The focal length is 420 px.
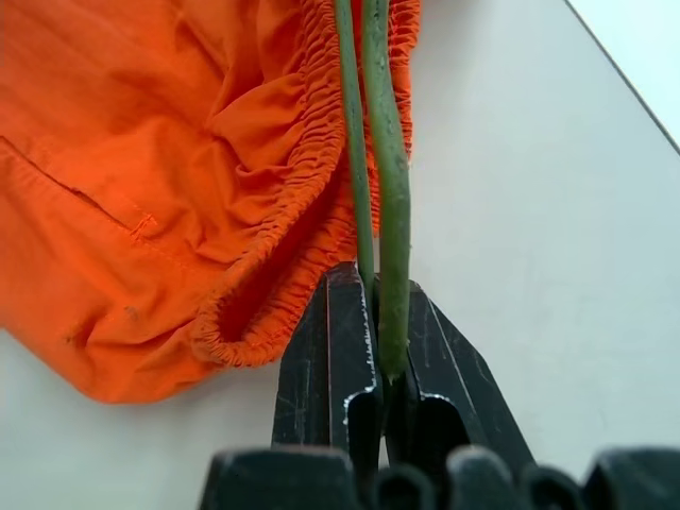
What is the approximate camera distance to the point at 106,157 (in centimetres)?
13.7

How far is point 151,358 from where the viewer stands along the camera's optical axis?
0.350 ft

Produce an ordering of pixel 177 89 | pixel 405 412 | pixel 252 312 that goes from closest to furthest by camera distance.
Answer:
1. pixel 405 412
2. pixel 252 312
3. pixel 177 89

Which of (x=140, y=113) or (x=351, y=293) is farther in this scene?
(x=140, y=113)

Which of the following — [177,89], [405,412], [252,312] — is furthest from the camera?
[177,89]

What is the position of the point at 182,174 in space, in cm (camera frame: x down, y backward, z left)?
(-2.6, -13.5, 4.9)

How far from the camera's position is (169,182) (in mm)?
133

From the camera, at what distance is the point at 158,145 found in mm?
139

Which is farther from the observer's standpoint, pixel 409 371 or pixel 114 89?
pixel 114 89

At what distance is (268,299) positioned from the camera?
0.11 m

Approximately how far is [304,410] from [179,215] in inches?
3.58

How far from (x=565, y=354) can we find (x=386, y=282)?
3.61 inches

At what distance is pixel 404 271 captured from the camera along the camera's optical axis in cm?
6.2

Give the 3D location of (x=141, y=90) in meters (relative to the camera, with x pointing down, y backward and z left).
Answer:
(-0.057, -0.145, 0.067)

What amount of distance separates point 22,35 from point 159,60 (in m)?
0.06

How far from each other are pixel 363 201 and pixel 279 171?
1.48 inches

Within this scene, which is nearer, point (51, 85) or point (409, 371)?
point (409, 371)

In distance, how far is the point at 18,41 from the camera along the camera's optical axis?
15.4cm

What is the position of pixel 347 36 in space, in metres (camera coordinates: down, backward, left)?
(-0.046, -0.088, -0.003)

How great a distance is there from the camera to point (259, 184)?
4.86 inches

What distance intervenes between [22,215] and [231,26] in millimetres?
89

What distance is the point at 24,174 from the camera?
135 millimetres
